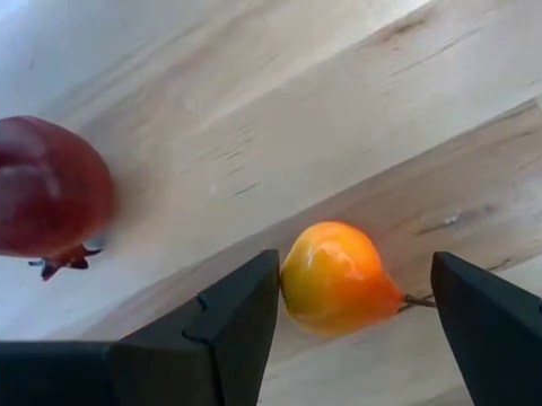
Which side of the dark red fruit @ 29,185 is the inner side, facing the small orange fruit @ 334,276, in the image, right or left?
a) right
b) left
a
If someone behind the camera can't find the small orange fruit @ 334,276, should I say check to the right or left of the dark red fruit @ 29,185?
a) right
b) left
a
